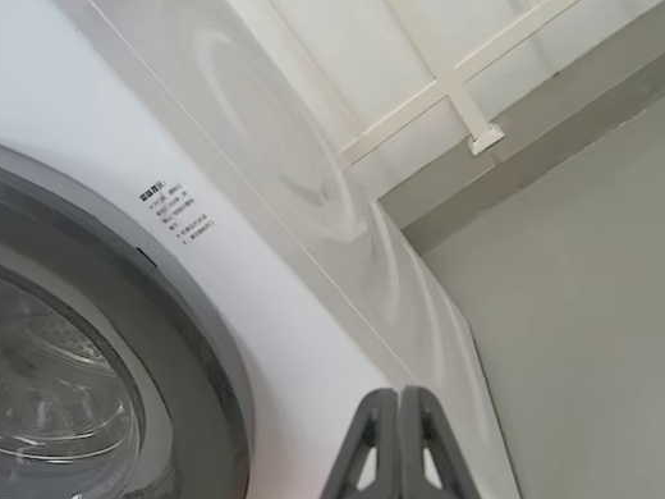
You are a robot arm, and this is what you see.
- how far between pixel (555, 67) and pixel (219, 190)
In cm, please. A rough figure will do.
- 105 cm
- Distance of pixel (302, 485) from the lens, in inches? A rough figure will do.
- 22 in
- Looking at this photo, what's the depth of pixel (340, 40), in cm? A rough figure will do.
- 118 cm
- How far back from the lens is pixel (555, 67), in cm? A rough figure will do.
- 128 cm
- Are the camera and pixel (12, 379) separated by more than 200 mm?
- yes
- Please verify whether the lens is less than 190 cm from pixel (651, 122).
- yes
